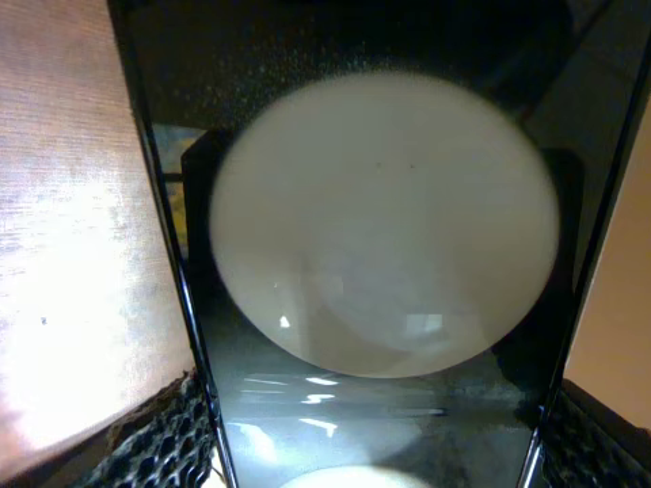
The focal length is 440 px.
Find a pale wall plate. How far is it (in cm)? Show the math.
Pixel: (387, 216)
Opposite edges: (212, 240), (558, 209)
Apparent size = √((558 - 212)² + (240 - 209)²) = 347 px
Real size ≈ 5.7 cm
Depth = focal length · real size / apparent size = 440 · 5.7 / 347 = 7.2 cm
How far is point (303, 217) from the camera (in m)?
0.07
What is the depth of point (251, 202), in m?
0.07
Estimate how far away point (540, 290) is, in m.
0.08
